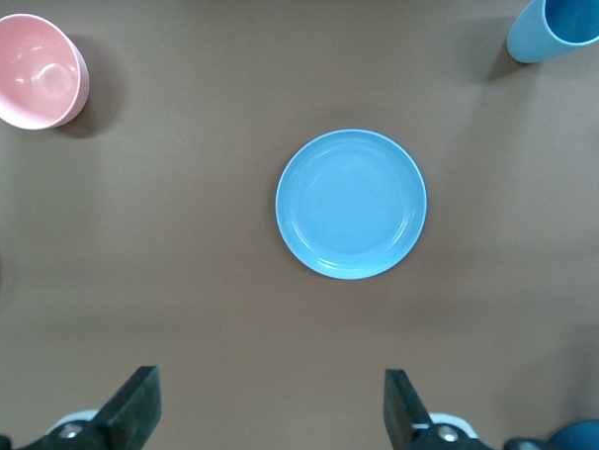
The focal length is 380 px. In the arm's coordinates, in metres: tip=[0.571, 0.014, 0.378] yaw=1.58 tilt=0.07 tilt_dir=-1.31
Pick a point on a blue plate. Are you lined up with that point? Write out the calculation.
Blue plate: at (352, 203)
Going straight down, the gripper lands at: (309, 245)
Gap right in the image ≈ 0.060 m
Gap up in the image ≈ 0.058 m
Image right, in the arm's axes = (cos(yaw), sin(yaw)) = (cos(1.58), sin(1.58)) = (-0.009, 1.000)
Image up, in the arm's axes = (-sin(yaw), cos(yaw)) = (-1.000, -0.009)
Move = gap right * image right + gap up * image up = 0.060 * (-0.009, 1.000) + 0.058 * (-1.000, -0.009) = (-0.059, 0.059) m
Goal = tip + move = (0.571, 0.014) + (-0.059, 0.059) = (0.512, 0.073) m
Distance to move = sqrt((-0.059)^2 + 0.059^2) = 0.083 m
Lined up (within 0.02 m)? 0.083 >= 0.02, so no
